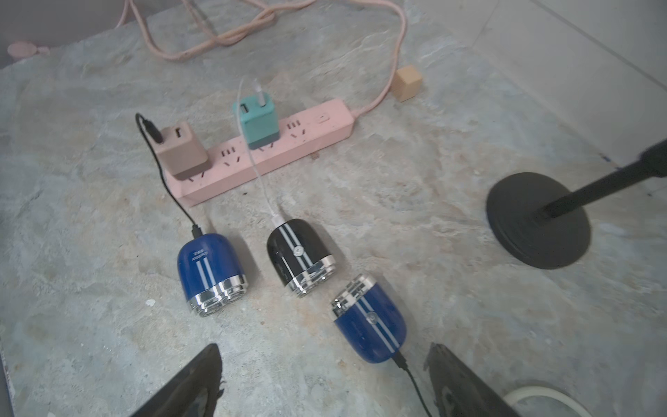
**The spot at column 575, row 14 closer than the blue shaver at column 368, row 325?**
No.

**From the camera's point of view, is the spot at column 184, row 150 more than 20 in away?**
No.

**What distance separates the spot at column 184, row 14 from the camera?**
About 40.7 cm.

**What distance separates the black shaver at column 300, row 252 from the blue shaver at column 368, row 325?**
My estimate is 9.0 cm.

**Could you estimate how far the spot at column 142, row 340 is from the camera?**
Looks like 23.0 cm.

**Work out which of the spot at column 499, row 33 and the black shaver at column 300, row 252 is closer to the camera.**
Going with the black shaver at column 300, row 252.

